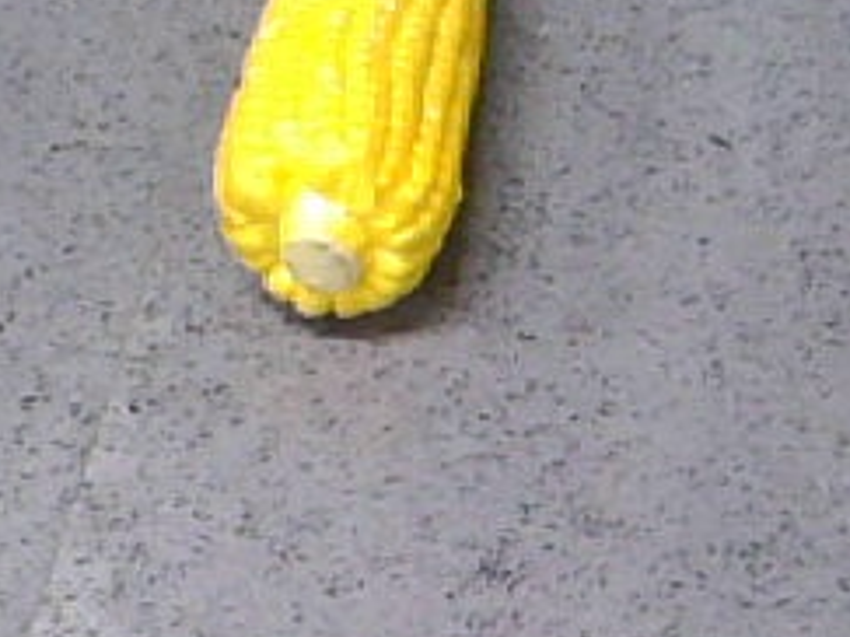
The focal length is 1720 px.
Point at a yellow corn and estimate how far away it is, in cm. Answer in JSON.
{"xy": [351, 106], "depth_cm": 34.2}
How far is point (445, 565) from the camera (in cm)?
32.9
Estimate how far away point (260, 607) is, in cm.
32.3
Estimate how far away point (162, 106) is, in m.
0.415
